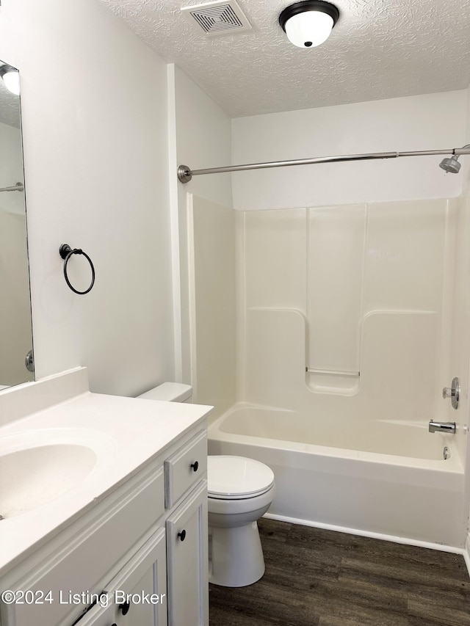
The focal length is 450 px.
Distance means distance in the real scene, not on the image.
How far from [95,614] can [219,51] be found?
7.24 feet

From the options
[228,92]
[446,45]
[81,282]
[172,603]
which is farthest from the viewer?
[228,92]

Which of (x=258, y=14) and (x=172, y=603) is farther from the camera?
(x=258, y=14)

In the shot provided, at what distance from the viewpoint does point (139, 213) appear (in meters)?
2.09

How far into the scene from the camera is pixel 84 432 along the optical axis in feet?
4.19

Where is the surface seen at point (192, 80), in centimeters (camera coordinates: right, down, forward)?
(-23, -127, 247)

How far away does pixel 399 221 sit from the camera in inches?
111

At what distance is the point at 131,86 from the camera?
78.9 inches

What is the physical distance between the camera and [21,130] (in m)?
1.43

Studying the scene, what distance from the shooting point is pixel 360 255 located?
292 centimetres

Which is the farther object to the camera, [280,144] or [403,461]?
[280,144]

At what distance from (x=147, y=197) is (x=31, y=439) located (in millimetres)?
1285

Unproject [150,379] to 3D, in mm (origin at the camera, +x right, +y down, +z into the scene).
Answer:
(-410, 322, 2211)

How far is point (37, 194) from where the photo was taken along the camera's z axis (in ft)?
4.91

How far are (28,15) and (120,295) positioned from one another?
3.35 feet

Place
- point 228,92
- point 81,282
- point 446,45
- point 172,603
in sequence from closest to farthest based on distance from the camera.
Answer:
point 172,603 → point 81,282 → point 446,45 → point 228,92

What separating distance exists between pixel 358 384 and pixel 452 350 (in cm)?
61

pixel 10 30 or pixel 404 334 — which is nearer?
pixel 10 30

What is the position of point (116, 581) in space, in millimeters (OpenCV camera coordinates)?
(-270, 613, 1035)

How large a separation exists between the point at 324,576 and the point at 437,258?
74.0 inches

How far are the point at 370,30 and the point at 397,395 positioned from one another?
2039 millimetres

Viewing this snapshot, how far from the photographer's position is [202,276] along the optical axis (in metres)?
2.65

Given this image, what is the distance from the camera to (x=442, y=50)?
2105 millimetres
